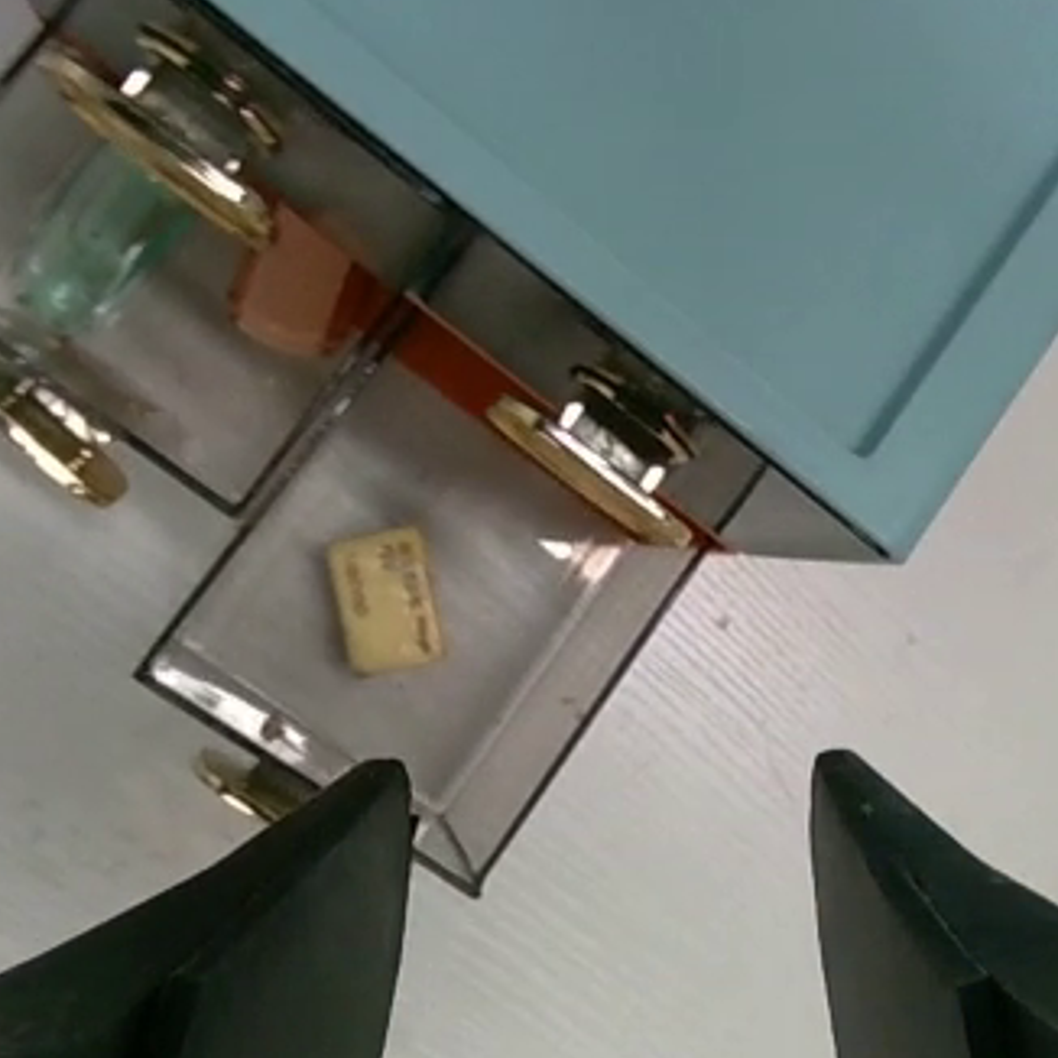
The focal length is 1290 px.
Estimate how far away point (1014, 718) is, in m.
0.369
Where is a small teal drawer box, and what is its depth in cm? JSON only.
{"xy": [825, 105], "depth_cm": 18.7}
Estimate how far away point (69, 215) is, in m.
0.277
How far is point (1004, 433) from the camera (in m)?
0.362
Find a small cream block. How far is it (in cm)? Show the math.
Pixel: (378, 569)
Endpoints: (373, 532), (400, 669)
Apparent span = √((400 - 373)² + (669 - 532)²) = 140 px
Physical span ≈ 3.2 cm
Distance from the camera = focal length × physical span / apparent span = 1290 × 3.2 / 140 = 29.5 cm
